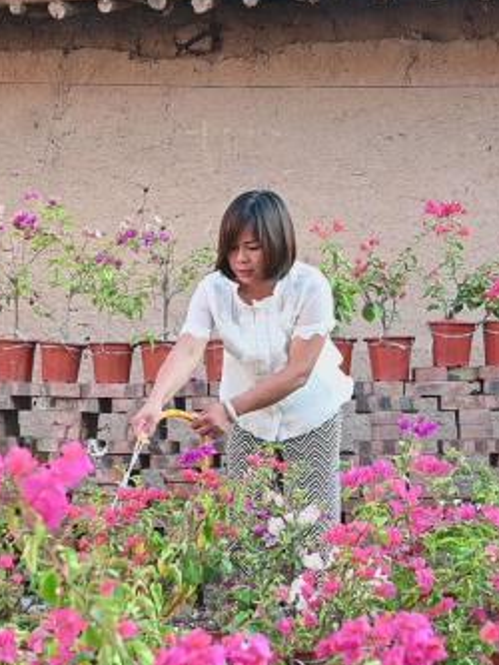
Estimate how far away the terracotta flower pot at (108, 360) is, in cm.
529.7
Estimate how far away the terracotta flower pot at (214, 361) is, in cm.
512.5
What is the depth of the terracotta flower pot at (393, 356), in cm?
518.8
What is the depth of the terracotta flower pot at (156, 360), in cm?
532.8
